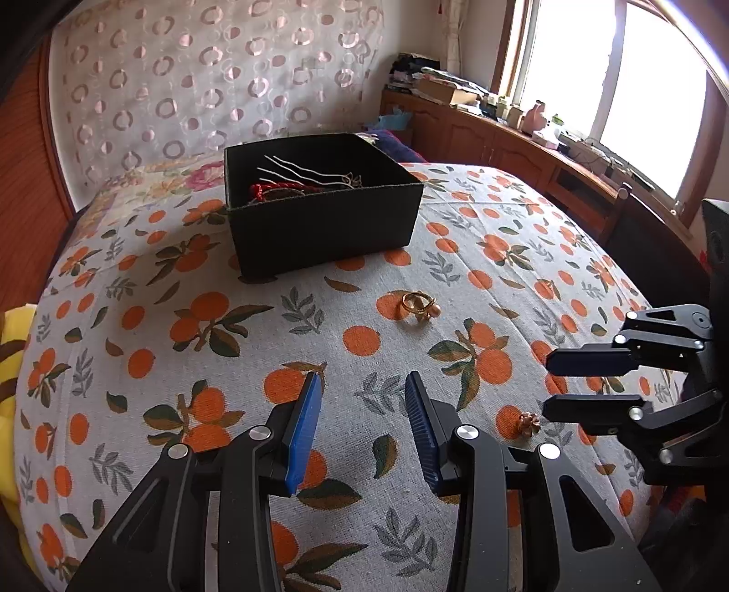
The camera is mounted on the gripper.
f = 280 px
### The black open box at <319, 228> nearer to the lens than the surface at <234, 421>?
no

### what's the real distance the black open box at <319, 228> to the pearl at <418, 306>
(Unit: cm)
7.9 centimetres

### Need the closer of the pearl at <418, 306> and the surface at <424, 427> to the camera.
the surface at <424, 427>

